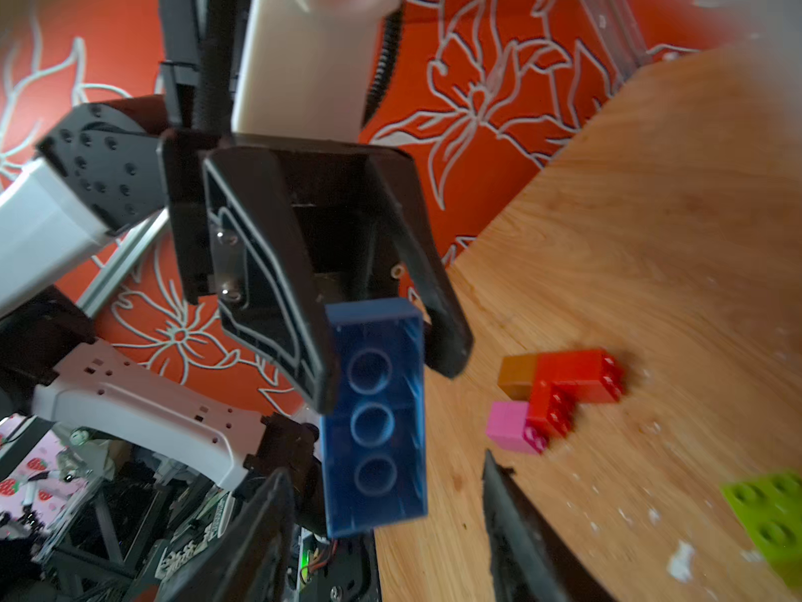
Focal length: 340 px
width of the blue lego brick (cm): 3.5
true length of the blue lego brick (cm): 7.4
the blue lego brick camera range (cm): 11.4
